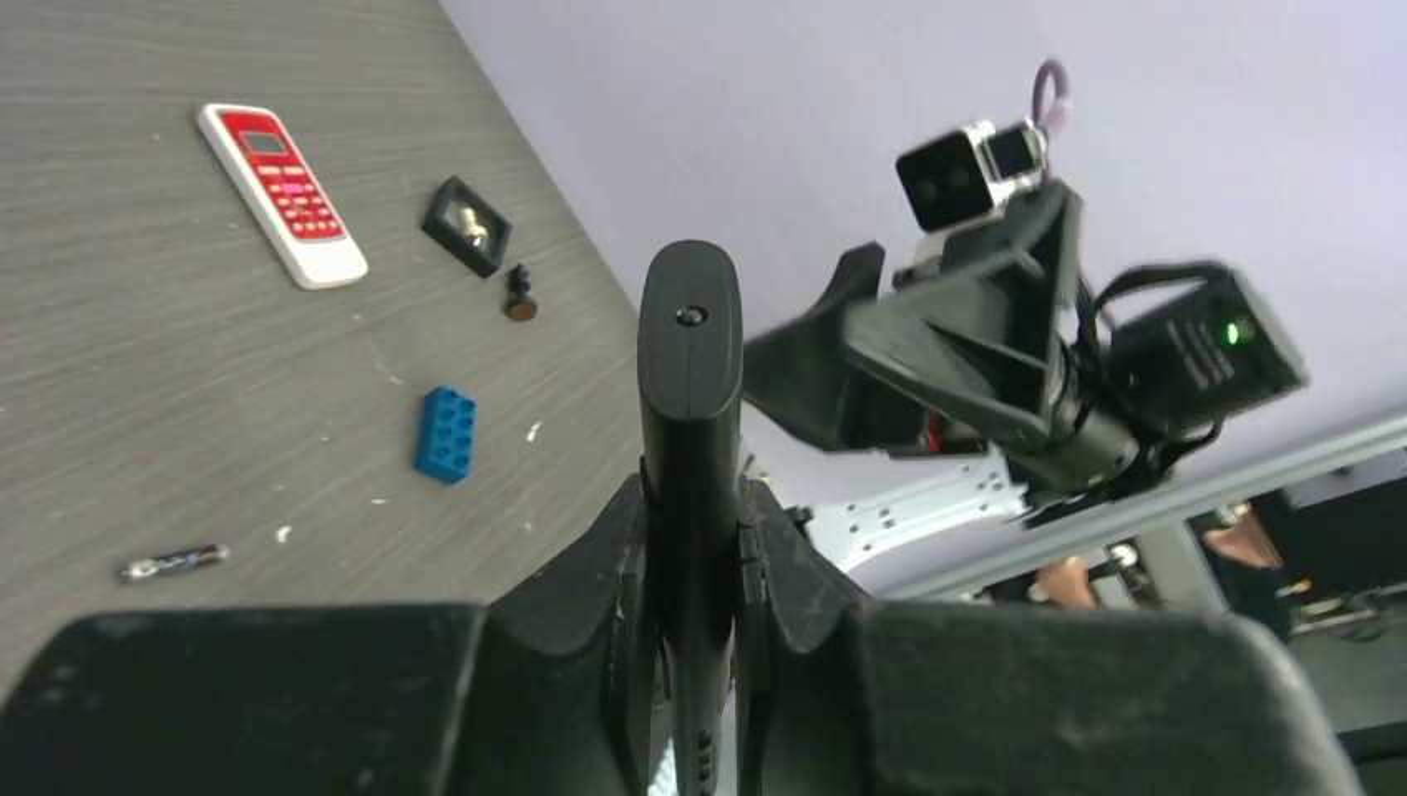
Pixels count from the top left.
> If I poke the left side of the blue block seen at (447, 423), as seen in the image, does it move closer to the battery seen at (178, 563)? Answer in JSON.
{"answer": "no"}
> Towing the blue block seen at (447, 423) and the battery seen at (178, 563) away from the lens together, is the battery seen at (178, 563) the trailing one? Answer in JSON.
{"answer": "yes"}
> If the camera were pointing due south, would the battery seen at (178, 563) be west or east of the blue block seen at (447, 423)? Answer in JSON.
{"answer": "east"}
